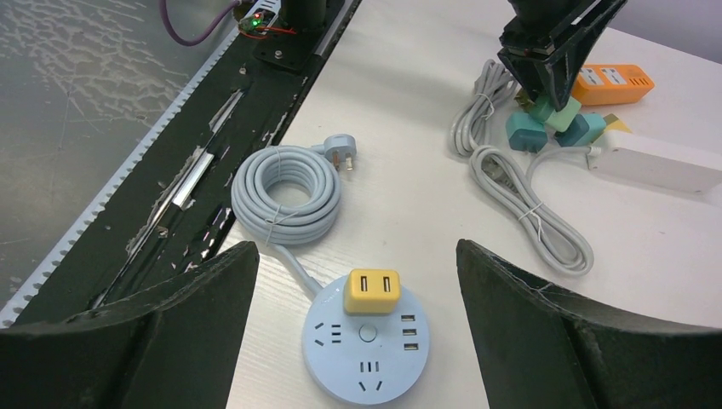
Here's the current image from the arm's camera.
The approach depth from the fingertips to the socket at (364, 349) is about 2 cm.
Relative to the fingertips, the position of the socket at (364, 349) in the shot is lower.
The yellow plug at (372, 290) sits 14 cm from the gripper's fingertips.
